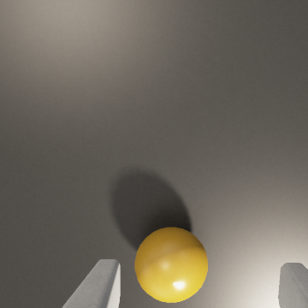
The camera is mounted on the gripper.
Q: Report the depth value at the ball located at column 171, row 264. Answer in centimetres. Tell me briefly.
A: Somewhere near 21.8 centimeters.
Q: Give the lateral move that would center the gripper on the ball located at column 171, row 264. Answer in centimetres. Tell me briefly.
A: For the ball located at column 171, row 264: 0.9 centimeters to the left.
